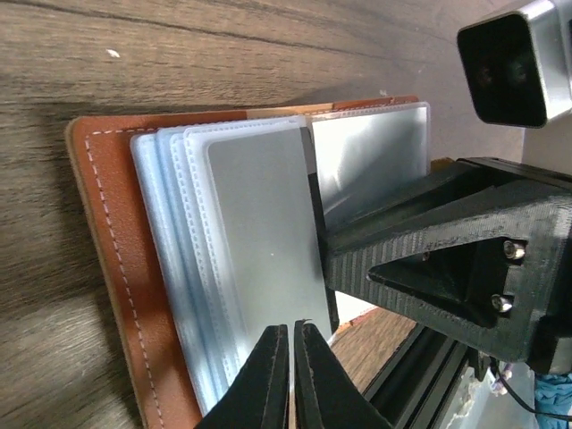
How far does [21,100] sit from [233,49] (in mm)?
67

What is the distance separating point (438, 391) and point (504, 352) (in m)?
0.175

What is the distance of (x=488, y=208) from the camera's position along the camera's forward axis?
117 millimetres

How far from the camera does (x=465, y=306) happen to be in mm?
138

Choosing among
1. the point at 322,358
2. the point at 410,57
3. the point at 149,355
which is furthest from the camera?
the point at 410,57

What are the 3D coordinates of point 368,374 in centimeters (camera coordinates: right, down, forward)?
(4.4, 8.8, 19.5)

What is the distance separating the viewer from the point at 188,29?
0.106 metres

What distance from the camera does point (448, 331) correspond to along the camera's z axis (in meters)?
0.132

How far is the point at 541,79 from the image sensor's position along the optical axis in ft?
0.389

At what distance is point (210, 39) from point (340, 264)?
0.290ft

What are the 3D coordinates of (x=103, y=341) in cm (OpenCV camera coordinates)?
(-4.8, 3.2, 8.9)

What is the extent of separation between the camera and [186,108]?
0.348ft

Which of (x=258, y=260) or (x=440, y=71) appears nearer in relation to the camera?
(x=258, y=260)

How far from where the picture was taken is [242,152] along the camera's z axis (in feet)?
0.337

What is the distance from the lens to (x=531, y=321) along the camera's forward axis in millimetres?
123

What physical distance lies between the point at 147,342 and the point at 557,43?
15.4cm

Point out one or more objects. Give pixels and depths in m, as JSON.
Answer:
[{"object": "open card holder", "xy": [106, 241], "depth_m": 0.083}]

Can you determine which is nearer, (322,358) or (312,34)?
(322,358)
